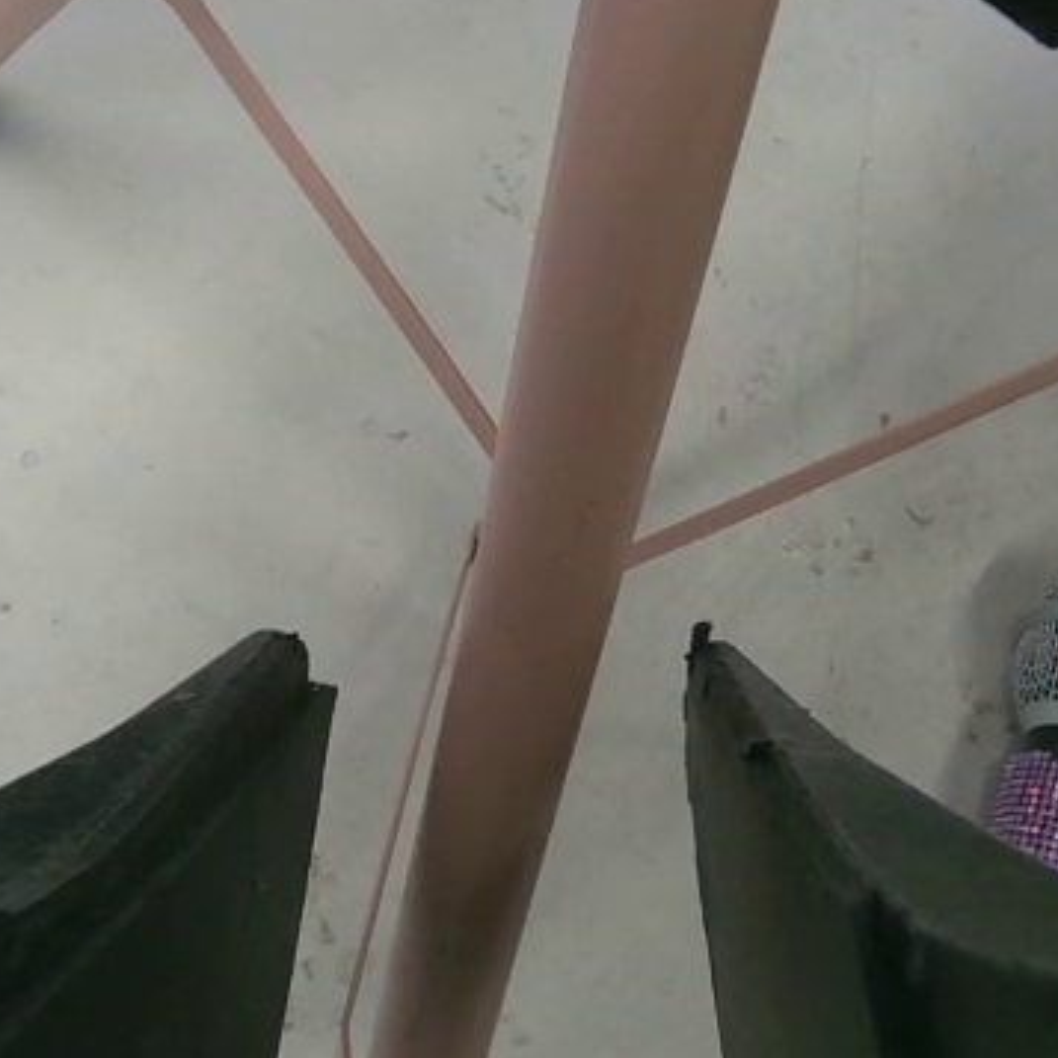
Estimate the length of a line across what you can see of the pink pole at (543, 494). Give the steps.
True size ≈ 1.4 cm
Edge pixels: (490, 481), (639, 518)
Size in pixels = √((639 − 490)² + (518 − 481)²) = 154 px
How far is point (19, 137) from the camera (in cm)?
35.8
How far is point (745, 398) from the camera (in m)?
0.350
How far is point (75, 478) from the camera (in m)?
0.320
